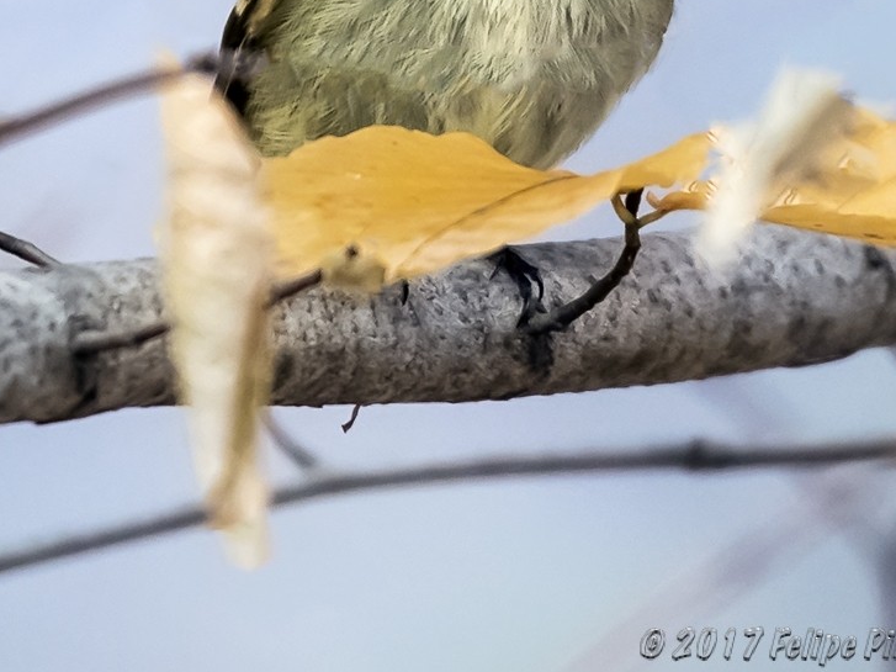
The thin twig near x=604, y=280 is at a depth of two hundred fifty-two millimetres.
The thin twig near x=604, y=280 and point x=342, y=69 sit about one hundred eleven millimetres from each other.
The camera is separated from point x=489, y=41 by three hundred forty-three millimetres.
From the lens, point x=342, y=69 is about three hundred fifty-five millimetres away.
